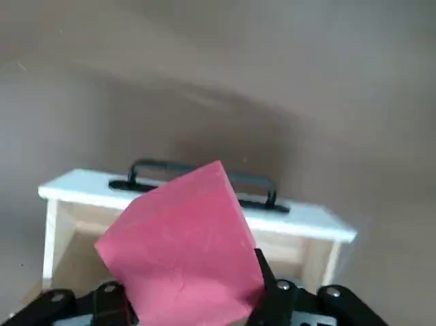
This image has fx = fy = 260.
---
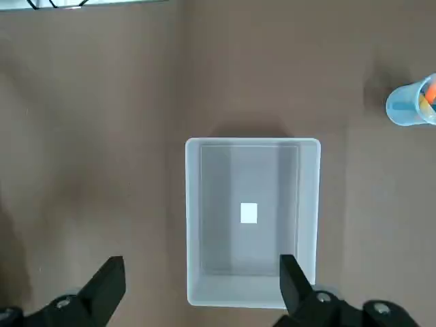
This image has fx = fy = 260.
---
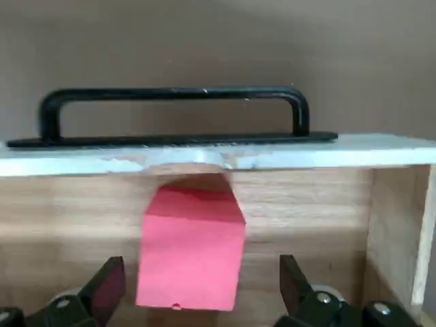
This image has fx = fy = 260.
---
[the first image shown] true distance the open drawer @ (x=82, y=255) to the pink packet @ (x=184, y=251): 274 mm
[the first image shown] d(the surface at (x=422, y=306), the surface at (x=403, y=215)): 209 mm
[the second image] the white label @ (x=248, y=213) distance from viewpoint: 582 mm
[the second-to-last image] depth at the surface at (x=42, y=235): 616 mm
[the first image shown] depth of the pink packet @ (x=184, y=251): 108 mm
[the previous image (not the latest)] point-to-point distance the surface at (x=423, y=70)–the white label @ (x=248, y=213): 464 mm
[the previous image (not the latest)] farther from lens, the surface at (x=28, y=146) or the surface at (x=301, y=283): the surface at (x=28, y=146)
